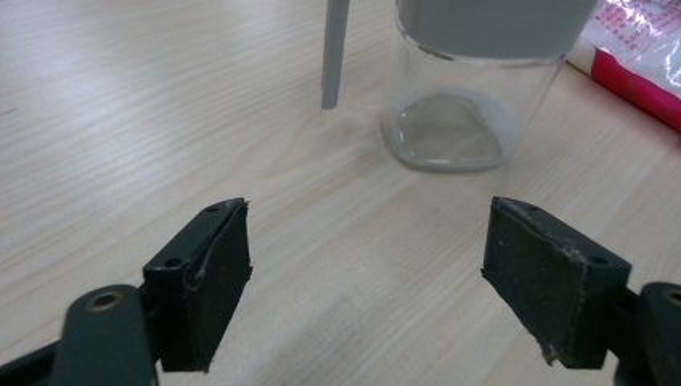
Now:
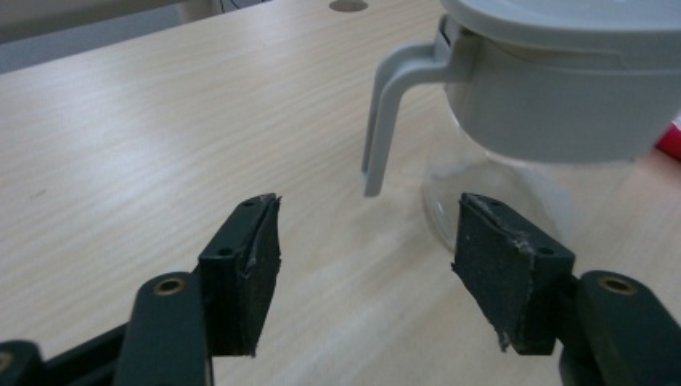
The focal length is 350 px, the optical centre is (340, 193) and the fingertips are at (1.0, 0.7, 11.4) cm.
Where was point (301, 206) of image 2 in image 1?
[264, 126]
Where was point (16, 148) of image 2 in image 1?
out of view
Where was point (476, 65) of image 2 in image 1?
out of view
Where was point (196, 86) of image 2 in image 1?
[170, 23]
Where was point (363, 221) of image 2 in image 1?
[324, 138]
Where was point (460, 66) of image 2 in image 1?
out of view
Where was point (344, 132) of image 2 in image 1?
[313, 66]
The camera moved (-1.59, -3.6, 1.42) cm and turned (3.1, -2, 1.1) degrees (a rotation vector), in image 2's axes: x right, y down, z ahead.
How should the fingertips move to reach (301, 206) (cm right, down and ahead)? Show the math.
Match in image 1: (264, 126)
Lens distortion: small
With the camera's turn undone = (264, 126) rotated by (-3.1, 2, -1.1) degrees = (276, 147)
Disparity in y = 147 − 206 = -59 px
Pixels from centre = 147 − 193 = -46 px
Depth = (focal length × move down − pixels from centre × move ahead) ÷ disparity = (350 × (-3.6) − (-46) × 1.42) ÷ (-59) = (-1260 − (-65.32)) ÷ (-59) = -1194.68 ÷ (-59) = 20.2 cm
Right of the camera = (x − centre x) × depth ÷ focal length = (301 − 340) × 20.2 ÷ 350 = -2.3 cm
Down from the camera = (y − centre y) × depth ÷ focal length = (206 − 193) × 20.2 ÷ 350 = 0.8 cm
From the fingertips = (right, down, depth) − fingertips = (-2.3, 0.8, 20.2) − (1.0, 0.7, 11.4) = (-3.3, 0.1, 8.8) cm
Between the fingers? no
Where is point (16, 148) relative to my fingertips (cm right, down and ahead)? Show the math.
Match in image 1: out of view, so can't triangulate
Depth ≈ 23.9 cm
Right of the camera ≈ -22.4 cm
Down from the camera ≈ -3.1 cm
From the fingertips = (right, down, depth) − fingertips = (-22.4, -3.1, 23.9) − (1.0, 0.7, 11.4) = (-23.4, -3.8, 12.5) cm
Between the fingers? no
